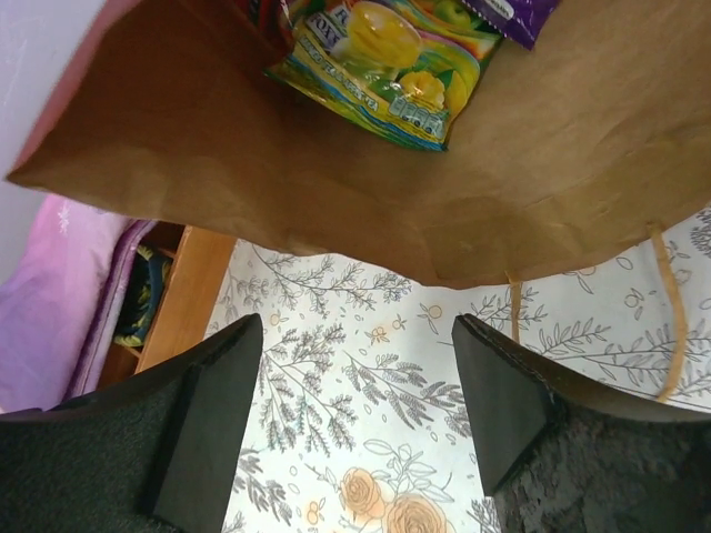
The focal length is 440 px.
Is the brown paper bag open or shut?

The brown paper bag is open.

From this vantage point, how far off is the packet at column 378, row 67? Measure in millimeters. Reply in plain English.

Its depth is about 273 mm.

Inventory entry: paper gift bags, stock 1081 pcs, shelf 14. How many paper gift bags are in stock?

1081 pcs

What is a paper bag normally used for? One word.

Carrying

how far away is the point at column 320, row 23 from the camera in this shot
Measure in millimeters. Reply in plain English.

262 mm.

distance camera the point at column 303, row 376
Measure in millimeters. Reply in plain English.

The camera is 313 mm from the point at column 303, row 376.

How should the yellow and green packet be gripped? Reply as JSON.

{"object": "yellow and green packet", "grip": "gentle pinch", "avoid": "squeezing hard or puncturing the wrapper"}

